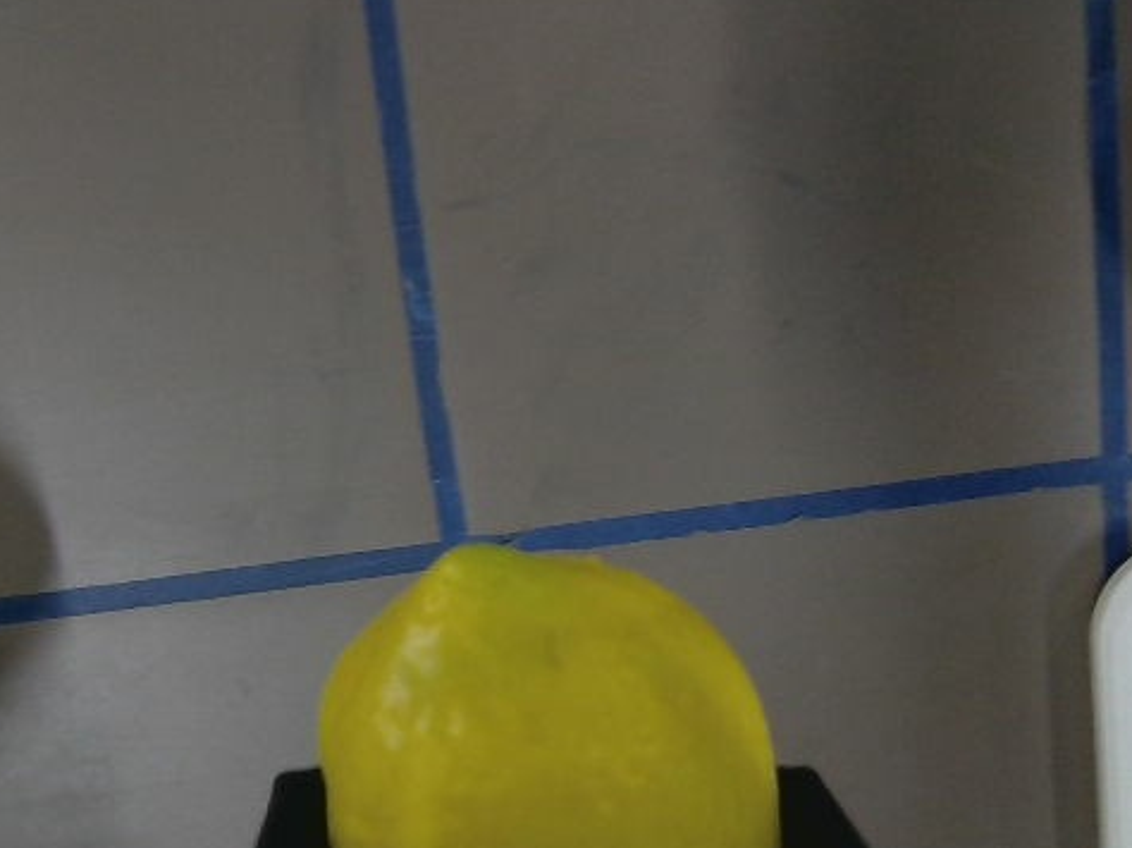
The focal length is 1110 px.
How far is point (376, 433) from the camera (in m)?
0.384
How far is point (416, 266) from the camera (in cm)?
37.4
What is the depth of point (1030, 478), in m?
0.395
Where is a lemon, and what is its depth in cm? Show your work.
Pixel: (550, 772)
Edges: (323, 771), (774, 771)
Apparent span = 774 − 323 = 451 px
Actual span ≈ 5.6 cm
Distance = focal length × actual span / apparent span = 1110 × 5.6 / 451 = 13.8 cm
